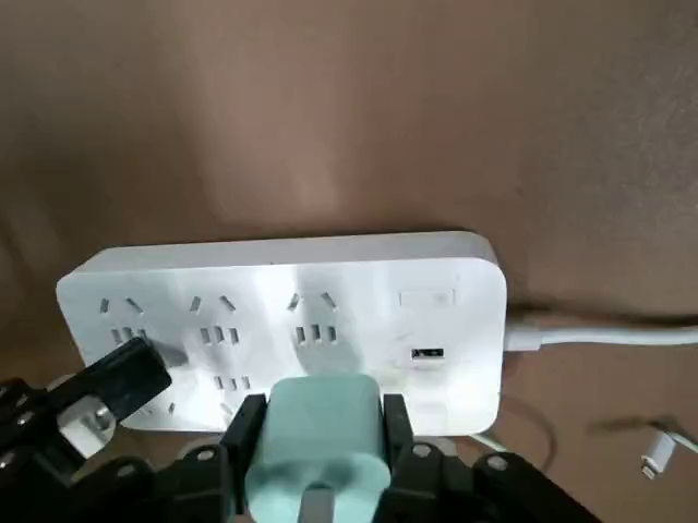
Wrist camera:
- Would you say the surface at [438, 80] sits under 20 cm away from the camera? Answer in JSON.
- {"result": true}
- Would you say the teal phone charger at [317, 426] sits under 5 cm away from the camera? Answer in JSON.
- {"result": false}
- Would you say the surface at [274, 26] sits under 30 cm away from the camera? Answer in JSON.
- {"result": true}
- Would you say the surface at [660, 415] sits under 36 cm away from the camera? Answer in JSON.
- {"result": true}
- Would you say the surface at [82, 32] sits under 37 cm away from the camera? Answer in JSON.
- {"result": true}
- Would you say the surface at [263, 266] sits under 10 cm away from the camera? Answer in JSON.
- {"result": false}
